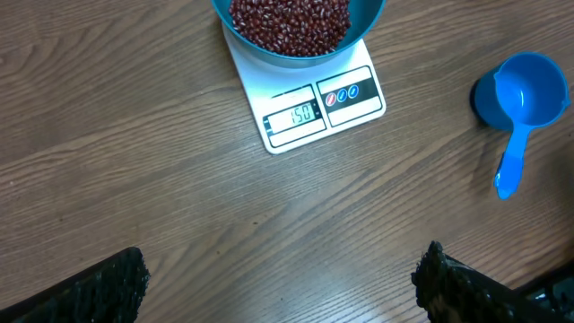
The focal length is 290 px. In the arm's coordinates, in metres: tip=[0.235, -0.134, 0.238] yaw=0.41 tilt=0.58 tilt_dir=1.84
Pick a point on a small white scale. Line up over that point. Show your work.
Small white scale: pixel (321, 99)
Where the gripper would land: (268, 215)
Gap right in the picture ≈ 0.060 m
Gap up in the picture ≈ 0.134 m
Picture right, in the arm's axes = (cos(yaw), sin(yaw)) = (cos(0.41), sin(0.41)) = (0.917, 0.399)
Picture up, in the arm's axes = (-sin(yaw), cos(yaw)) = (-0.399, 0.917)
Move = gap right · picture right + gap up · picture up = 0.060 · (0.917, 0.399) + 0.134 · (-0.399, 0.917) = (0.002, 0.147) m
Target = tip + move = (0.235, -0.134) + (0.002, 0.147) = (0.237, 0.013) m
Length of the move = √(0.002² + 0.147²) = 0.147 m
Lined up before moving (within 0.02 m)? 0.147 ≥ 0.02, so no
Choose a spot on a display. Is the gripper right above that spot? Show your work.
Display: pixel (298, 116)
Where the gripper would land: (268, 215)
Gap right in the picture ≈ 0.033 m
Gap up in the picture ≈ 0.114 m
Picture right, in the arm's axes = (cos(yaw), sin(yaw)) = (cos(0.41), sin(0.41)) = (0.917, 0.399)
Picture up, in the arm's axes = (-sin(yaw), cos(yaw)) = (-0.399, 0.917)
Move = gap right · picture right + gap up · picture up = 0.033 · (0.917, 0.399) + 0.114 · (-0.399, 0.917) = (-0.015, 0.118) m
Target = tip + move = (0.235, -0.134) + (-0.015, 0.118) = (0.220, -0.016) m
Length of the move = √((-0.015)² + 0.118²) = 0.119 m
Lined up (within 0.02 m)? 0.119 ≥ 0.02, so no
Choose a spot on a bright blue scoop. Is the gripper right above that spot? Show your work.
Bright blue scoop: pixel (521, 97)
Where the gripper would land: (268, 215)
Gap right in the picture ≈ 0.325 m
Gap up in the picture ≈ 0.151 m
Picture right, in the arm's axes = (cos(yaw), sin(yaw)) = (cos(0.41), sin(0.41)) = (0.917, 0.399)
Picture up, in the arm's axes = (-sin(yaw), cos(yaw)) = (-0.399, 0.917)
Move = gap right · picture right + gap up · picture up = 0.325 · (0.917, 0.399) + 0.151 · (-0.399, 0.917) = (0.238, 0.268) m
Target = tip + move = (0.235, -0.134) + (0.238, 0.268) = (0.473, 0.134) m
Length of the move = √(0.238² + 0.268²) = 0.358 m
Lined up (within 0.02 m)? 0.358 ≥ 0.02, so no
